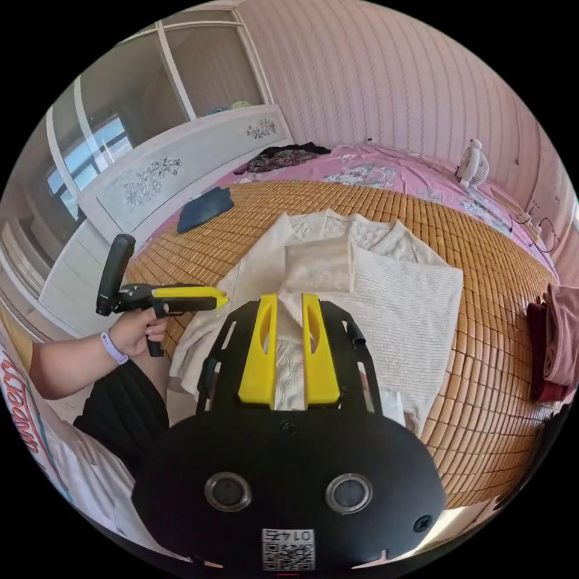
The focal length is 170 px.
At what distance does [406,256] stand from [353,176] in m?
0.51

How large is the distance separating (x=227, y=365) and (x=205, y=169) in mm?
1249

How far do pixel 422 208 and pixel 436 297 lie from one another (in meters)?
0.34

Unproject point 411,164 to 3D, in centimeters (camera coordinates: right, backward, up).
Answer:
(66.3, -61.6, 71.5)

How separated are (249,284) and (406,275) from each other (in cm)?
30.1

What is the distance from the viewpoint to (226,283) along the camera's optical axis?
1.127ft

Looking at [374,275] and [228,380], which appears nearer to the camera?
[228,380]

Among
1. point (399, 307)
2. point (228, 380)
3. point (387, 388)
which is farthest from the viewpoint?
point (399, 307)

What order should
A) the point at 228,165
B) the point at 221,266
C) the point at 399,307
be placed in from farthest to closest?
the point at 228,165
the point at 221,266
the point at 399,307

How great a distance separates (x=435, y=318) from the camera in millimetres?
210

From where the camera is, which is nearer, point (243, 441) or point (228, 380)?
point (243, 441)

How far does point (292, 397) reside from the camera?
7.84 inches

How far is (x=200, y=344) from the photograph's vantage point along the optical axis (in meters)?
0.27

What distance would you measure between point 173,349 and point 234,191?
30.40 inches

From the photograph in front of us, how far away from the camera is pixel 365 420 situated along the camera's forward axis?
0.146ft

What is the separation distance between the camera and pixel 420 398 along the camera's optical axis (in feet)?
0.53

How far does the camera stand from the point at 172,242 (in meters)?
0.58

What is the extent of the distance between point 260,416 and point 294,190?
0.68 meters

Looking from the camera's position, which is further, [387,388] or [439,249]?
[439,249]

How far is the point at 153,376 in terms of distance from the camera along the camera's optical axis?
265 mm

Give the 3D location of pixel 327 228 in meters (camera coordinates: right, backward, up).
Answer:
(0.089, -0.391, 0.163)

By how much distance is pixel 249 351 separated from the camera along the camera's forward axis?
7.5 centimetres

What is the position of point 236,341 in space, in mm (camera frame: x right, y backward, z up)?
(-27, -80, -22)
